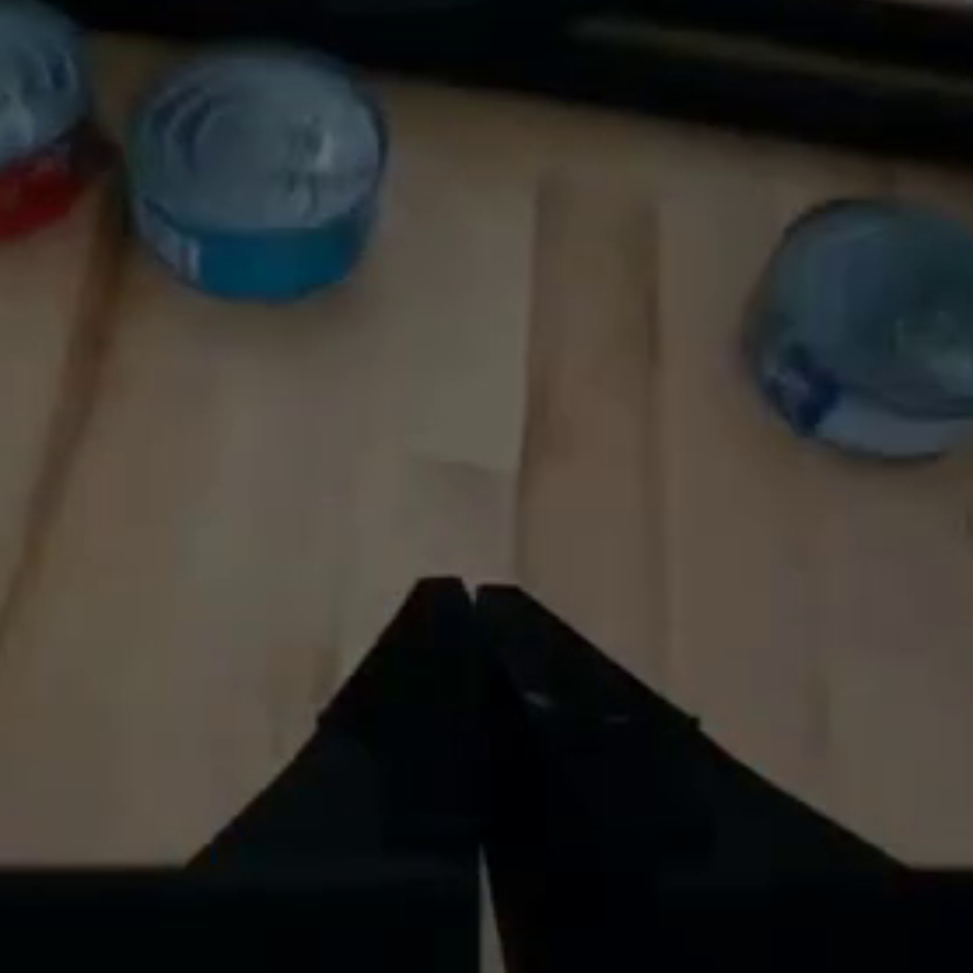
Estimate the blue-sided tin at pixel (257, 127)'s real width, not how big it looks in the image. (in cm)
7.9

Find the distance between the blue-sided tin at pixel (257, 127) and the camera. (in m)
0.359

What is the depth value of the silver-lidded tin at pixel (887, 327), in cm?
34.7

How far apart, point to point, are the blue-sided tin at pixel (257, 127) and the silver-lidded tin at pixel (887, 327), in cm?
20.5

